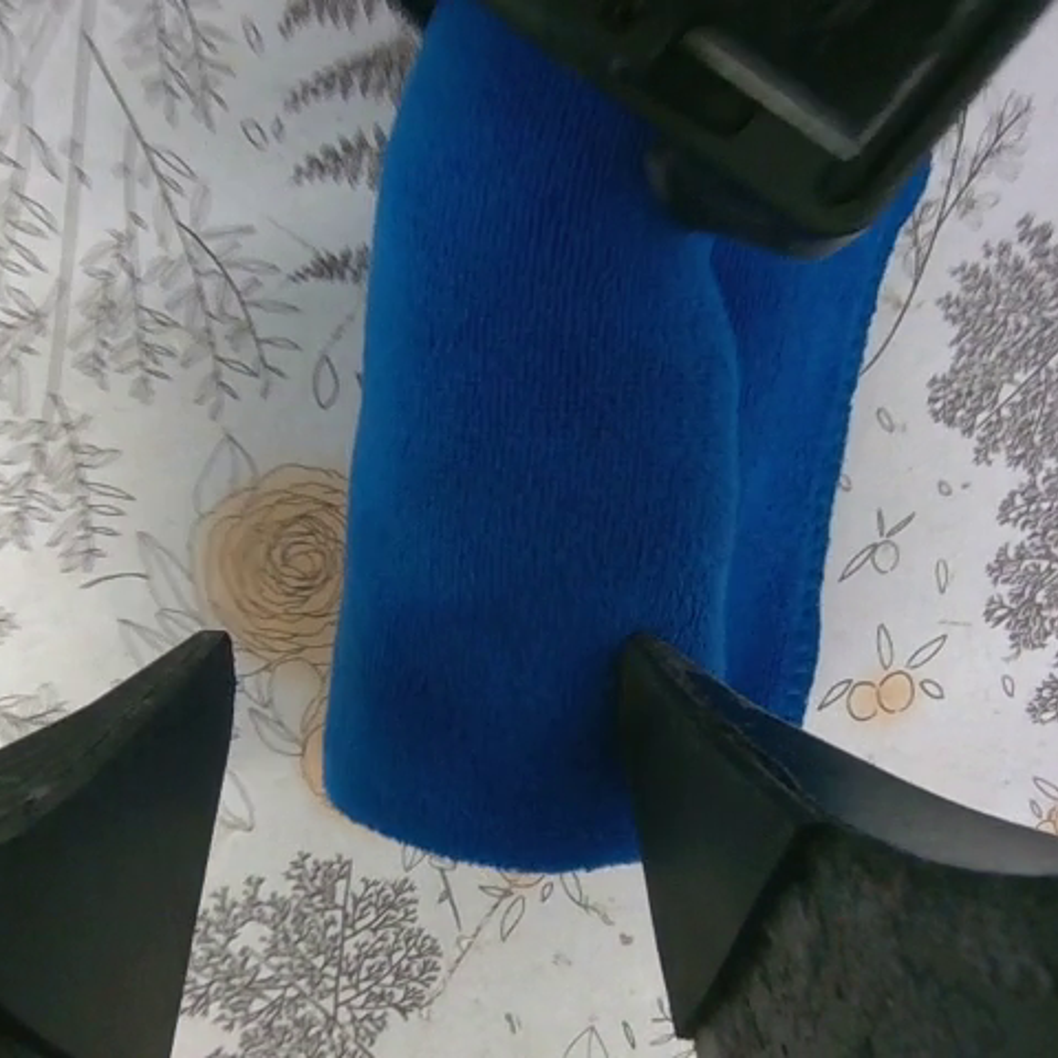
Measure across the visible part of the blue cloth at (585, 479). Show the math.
True size ≈ 10.3 cm
Edge pixels: (504, 866), (647, 187)
Size in the image = √((647 - 504)² + (866 - 187)²) = 694 px
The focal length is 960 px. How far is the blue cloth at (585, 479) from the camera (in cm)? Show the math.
Distance = focal length · true size / size in the image = 960 · 10.3 / 694 = 14.2 cm
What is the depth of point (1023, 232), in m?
0.199
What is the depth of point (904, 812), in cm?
7.9
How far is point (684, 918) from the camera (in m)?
0.106
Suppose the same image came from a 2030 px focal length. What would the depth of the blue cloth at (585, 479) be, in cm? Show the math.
Distance = focal length · true size / size in the image = 2030 · 10.3 / 694 = 30.1 cm
